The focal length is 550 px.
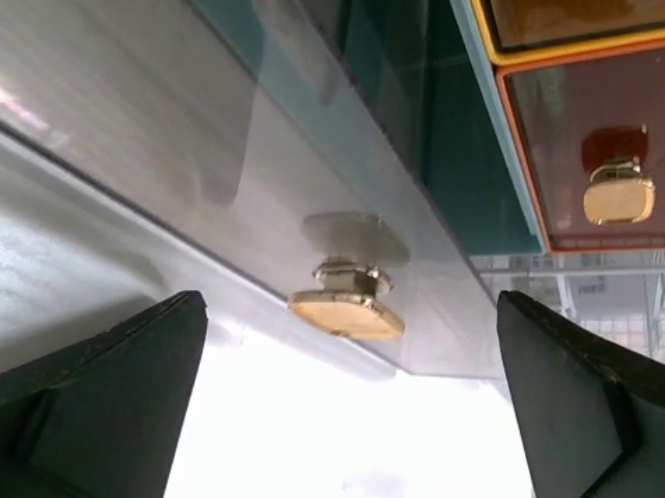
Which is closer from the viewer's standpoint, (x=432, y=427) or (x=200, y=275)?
(x=200, y=275)

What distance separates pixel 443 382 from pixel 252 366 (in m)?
0.23

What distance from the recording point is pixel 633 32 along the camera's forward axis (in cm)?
15.5

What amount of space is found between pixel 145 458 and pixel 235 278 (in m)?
0.07

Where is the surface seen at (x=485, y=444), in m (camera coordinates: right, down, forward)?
(0.137, 0.175, 0.481)

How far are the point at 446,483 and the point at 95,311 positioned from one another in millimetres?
313

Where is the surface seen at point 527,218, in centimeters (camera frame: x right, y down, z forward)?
(10.2, -1.6, 28.0)

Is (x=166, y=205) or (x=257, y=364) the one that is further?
(x=257, y=364)

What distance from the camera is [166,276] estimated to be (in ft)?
0.51

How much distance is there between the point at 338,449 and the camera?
0.787ft

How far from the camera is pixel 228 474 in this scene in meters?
0.17

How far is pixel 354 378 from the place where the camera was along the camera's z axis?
10.05 inches

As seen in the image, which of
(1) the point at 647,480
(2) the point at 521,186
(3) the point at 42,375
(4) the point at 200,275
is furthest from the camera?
(2) the point at 521,186

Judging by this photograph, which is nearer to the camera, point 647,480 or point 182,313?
point 647,480

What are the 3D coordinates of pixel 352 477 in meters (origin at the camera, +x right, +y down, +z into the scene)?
(0.010, 0.105, 0.251)

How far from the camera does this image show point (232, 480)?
0.576 feet

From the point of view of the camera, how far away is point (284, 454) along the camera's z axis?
202 mm

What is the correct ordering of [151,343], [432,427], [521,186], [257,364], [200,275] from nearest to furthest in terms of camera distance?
[151,343] < [200,275] < [257,364] < [521,186] < [432,427]

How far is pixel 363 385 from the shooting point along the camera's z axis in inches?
10.41

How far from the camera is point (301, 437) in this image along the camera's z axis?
0.21 m

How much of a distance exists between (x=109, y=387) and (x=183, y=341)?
3.7 centimetres

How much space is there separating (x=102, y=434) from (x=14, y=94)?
7.3 centimetres

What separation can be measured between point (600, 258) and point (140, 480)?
10.42 inches
